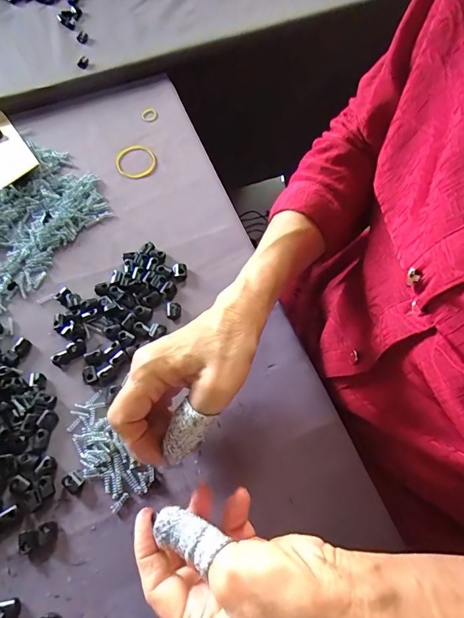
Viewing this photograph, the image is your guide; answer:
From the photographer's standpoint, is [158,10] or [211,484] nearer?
[211,484]

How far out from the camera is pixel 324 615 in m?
0.17

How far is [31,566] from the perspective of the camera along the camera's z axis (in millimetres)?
256

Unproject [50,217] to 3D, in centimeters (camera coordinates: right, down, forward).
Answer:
(-18.8, -9.5, 38.7)

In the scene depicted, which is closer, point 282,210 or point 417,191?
point 417,191

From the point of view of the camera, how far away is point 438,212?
20.5 centimetres

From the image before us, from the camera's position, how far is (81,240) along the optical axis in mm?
383

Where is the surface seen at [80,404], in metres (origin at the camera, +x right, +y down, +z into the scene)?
(-0.124, 0.078, 0.303)

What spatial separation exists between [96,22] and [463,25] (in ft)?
1.73

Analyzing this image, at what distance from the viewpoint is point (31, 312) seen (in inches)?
13.64

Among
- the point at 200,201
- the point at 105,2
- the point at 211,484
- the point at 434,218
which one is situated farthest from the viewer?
the point at 105,2

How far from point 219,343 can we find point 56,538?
186 mm

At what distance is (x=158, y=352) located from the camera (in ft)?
0.75

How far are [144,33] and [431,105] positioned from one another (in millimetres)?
445

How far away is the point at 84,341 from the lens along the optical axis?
12.87 inches

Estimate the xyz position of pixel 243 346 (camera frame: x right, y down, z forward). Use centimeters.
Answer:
(0.7, 2.4, 23.8)

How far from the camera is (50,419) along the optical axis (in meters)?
0.30

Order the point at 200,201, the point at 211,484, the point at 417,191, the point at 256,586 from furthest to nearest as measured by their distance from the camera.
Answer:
the point at 200,201, the point at 211,484, the point at 417,191, the point at 256,586

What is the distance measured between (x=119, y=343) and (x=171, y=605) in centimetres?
19.1

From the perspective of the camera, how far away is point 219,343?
232mm

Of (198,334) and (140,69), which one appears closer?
(198,334)

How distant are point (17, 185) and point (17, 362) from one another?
20.5 centimetres

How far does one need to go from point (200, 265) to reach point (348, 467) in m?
0.22
